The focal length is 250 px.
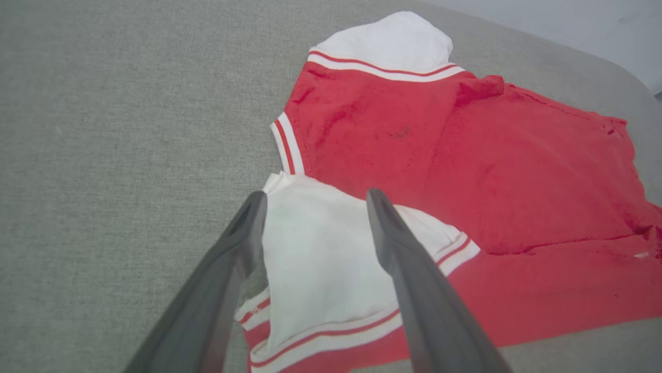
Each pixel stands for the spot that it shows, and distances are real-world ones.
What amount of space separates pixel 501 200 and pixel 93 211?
1.027 feet

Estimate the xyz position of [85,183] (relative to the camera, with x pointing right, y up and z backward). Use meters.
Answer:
(-0.157, -0.004, -0.159)

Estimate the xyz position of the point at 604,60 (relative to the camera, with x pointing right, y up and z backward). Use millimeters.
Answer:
(501, 211, -431)

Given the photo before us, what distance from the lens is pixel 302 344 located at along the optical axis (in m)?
0.141

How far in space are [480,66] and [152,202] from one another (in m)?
0.364

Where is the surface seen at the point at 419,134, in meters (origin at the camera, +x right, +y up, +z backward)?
(0.078, 0.037, -0.220)

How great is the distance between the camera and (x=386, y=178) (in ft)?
0.654

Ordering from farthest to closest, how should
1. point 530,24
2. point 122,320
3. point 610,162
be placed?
point 530,24 → point 610,162 → point 122,320

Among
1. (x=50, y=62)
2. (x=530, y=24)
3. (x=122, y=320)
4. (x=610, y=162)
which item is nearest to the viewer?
(x=122, y=320)

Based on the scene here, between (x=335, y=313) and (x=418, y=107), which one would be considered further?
(x=418, y=107)

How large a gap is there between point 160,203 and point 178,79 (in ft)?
0.347

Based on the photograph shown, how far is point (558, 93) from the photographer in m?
0.323

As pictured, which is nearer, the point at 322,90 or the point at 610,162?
the point at 322,90

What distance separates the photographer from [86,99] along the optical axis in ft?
0.598

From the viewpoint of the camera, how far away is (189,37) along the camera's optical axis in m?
0.227

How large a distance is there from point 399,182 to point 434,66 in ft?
0.475

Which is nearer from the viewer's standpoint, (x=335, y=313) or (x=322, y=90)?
(x=335, y=313)

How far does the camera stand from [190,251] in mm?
157

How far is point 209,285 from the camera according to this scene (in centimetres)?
6.4

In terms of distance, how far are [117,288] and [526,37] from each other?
0.565 metres

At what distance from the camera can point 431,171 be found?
0.218 m

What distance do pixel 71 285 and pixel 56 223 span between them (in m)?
0.040

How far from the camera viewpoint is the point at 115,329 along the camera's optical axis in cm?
13.4
